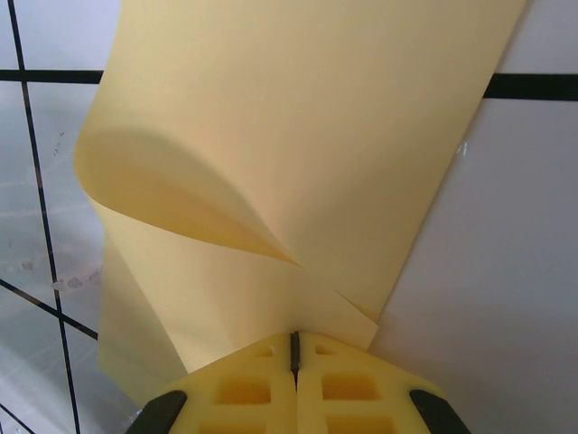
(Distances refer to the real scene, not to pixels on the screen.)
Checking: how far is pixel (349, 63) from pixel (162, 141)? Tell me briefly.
About 5.6 cm, straight-line.

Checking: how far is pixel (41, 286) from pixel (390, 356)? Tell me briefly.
About 15.8 cm, straight-line.

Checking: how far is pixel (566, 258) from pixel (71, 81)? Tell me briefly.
About 14.0 cm, straight-line.

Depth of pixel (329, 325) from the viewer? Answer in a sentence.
Pixel (329, 325) sits about 8.6 cm away.

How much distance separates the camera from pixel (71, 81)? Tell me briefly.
About 11.5 cm from the camera.

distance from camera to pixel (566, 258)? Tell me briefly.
Around 6.0 cm.

